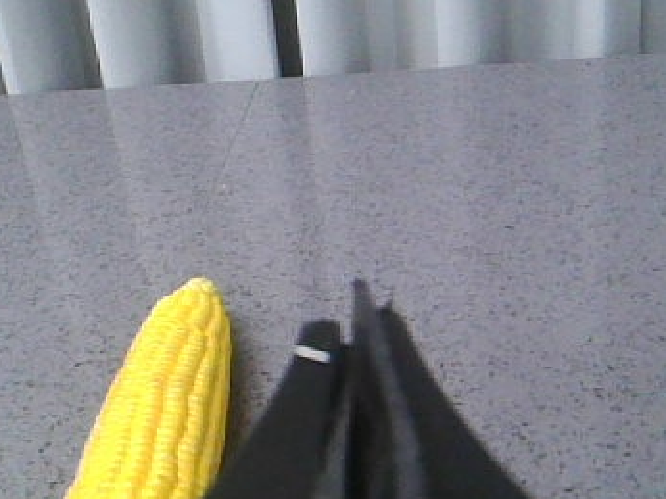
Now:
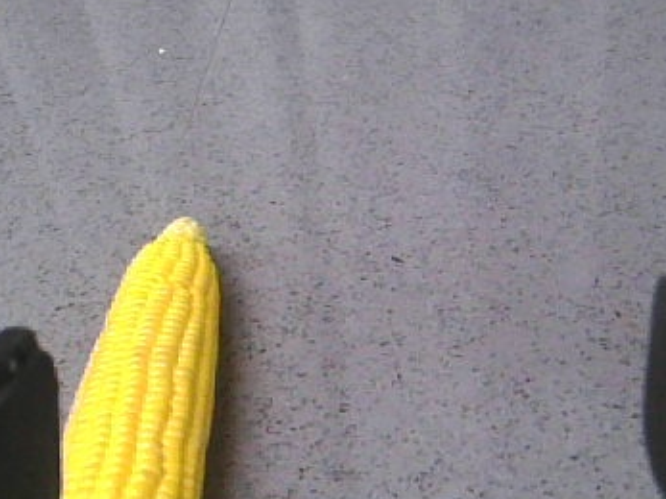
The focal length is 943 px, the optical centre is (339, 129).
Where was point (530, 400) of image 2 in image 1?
[527, 441]
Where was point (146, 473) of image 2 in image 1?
[162, 477]
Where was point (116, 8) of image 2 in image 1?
[140, 115]
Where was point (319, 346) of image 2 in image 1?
hidden
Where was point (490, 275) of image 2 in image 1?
[489, 335]
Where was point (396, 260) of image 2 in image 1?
hidden
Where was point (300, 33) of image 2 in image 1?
[312, 135]
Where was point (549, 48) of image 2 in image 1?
[545, 147]
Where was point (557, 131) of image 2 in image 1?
[553, 215]
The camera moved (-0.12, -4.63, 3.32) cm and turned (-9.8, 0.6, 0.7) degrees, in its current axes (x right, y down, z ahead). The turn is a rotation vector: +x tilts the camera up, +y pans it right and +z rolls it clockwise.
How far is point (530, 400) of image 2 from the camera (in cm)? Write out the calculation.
In image 1: (527, 441)
Lens distortion: small
Without the rotation = (527, 441) rotated by (9.8, -0.6, -0.7) degrees = (512, 267)
Parallax in y = 267 - 400 = -133 px
Pixels from centre = 267 - 129 = 138 px
Depth = (focal length × move down - pixels from centre × move ahead) / parallax = (943 × (-4.63) - 138 × 3.32) / (-133) = (-4366.09 - 458.16) / (-133) = -4824.25 / (-133) = 36.3 cm
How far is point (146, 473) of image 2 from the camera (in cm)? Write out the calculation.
In image 1: (162, 477)
Lens distortion: small
Without the rotation = (162, 477) rotated by (9.8, -0.6, -0.7) degrees = (163, 306)
Parallax in y = 306 - 473 = -167 px
Pixels from centre = 306 - 129 = 177 px
Depth = (focal length × move down - pixels from centre × move ahead) / parallax = (943 × (-4.63) - 177 × 3.32) / (-167) = (-4366.09 - 587.64) / (-167) = -4953.73 / (-167) = 29.7 cm
